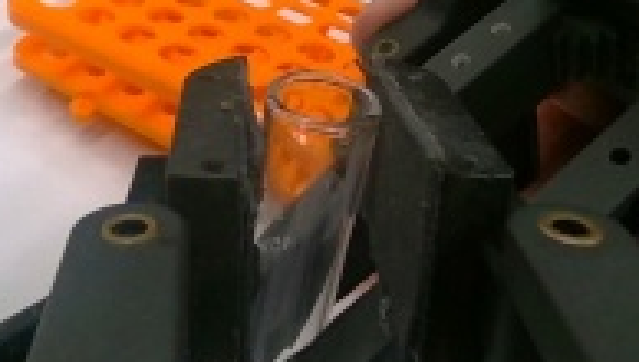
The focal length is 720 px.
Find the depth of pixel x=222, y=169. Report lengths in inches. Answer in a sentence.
It's 3in away.
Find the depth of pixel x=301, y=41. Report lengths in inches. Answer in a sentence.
It's 13in away.
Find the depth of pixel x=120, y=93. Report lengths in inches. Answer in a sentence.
It's 12in away.
